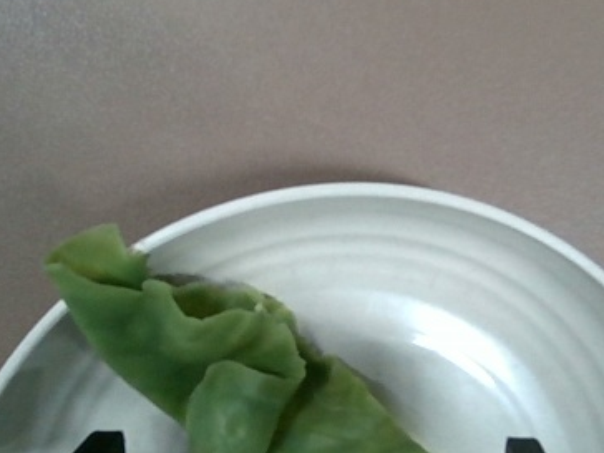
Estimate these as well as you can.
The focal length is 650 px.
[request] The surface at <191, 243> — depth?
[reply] 15.3 centimeters
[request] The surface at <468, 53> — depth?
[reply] 17.5 centimeters
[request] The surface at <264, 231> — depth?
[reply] 15.7 centimeters
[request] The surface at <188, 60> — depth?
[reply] 17.3 centimeters
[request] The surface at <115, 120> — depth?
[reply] 17.4 centimeters
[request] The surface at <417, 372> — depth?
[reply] 17.4 centimeters
